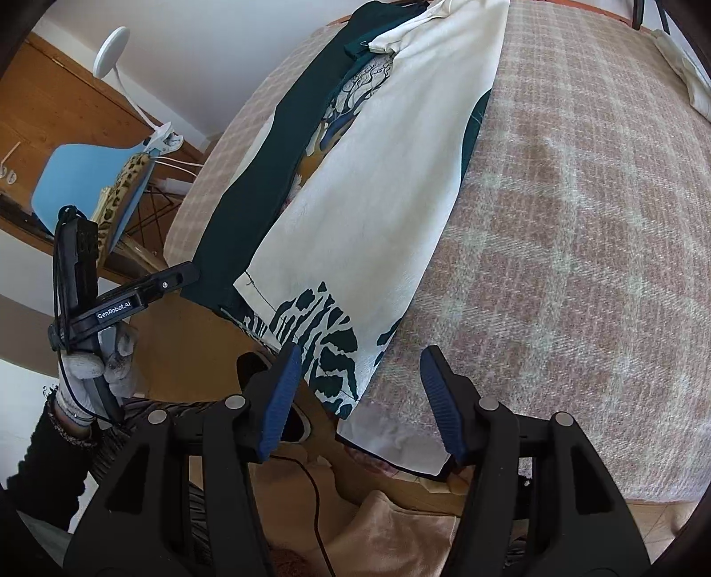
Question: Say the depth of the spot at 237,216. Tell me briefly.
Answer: The z-distance from the camera to the spot at 237,216 is 23 centimeters.

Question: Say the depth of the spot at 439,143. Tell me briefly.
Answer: The z-distance from the camera to the spot at 439,143 is 16 centimeters.

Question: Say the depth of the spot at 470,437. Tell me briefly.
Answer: The z-distance from the camera to the spot at 470,437 is 6 centimeters.

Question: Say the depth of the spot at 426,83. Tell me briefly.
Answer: The z-distance from the camera to the spot at 426,83 is 18 centimeters.

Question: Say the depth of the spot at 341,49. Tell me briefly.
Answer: The z-distance from the camera to the spot at 341,49 is 27 centimeters.

